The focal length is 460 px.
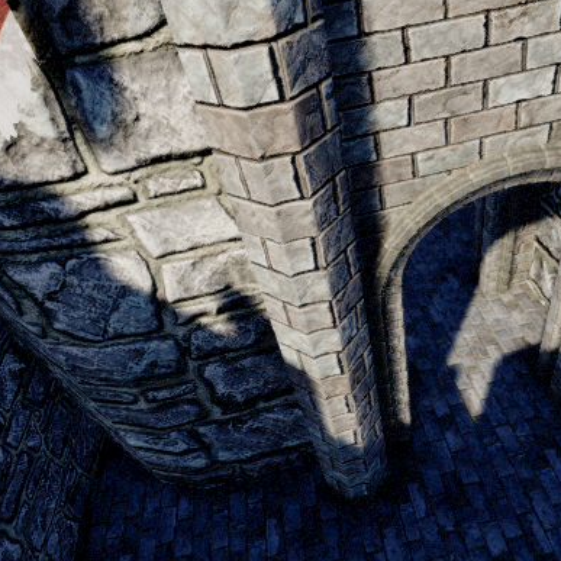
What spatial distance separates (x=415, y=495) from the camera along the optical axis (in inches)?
181

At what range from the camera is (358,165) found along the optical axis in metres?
2.85

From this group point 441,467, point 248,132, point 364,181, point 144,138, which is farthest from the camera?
point 441,467

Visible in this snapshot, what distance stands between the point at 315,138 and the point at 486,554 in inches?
160

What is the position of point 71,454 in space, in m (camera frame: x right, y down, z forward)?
(-2.20, 1.89, 5.37)

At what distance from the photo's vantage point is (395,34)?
93.8 inches

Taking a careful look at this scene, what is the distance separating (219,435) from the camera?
462 cm

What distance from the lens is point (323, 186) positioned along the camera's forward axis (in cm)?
240

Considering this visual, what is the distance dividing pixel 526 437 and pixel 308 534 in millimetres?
2531

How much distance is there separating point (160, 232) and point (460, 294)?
4810mm

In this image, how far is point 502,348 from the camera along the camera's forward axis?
5624 millimetres

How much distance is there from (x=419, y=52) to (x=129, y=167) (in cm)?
175

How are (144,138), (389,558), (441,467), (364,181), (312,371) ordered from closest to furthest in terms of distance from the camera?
(144,138) → (364,181) → (312,371) → (389,558) → (441,467)

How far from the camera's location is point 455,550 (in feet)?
13.5

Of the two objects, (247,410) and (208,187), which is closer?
(208,187)

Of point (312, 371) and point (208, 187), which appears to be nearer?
point (208, 187)

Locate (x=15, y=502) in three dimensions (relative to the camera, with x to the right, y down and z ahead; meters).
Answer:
(-2.28, 1.95, 4.42)

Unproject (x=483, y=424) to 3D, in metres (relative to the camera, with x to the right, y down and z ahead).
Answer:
(2.31, 1.62, 4.95)

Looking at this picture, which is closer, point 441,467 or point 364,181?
point 364,181

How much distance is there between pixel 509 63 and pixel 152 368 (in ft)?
11.0

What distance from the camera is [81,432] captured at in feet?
18.6

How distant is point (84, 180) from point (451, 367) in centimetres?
459

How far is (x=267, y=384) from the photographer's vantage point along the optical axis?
4.20 metres
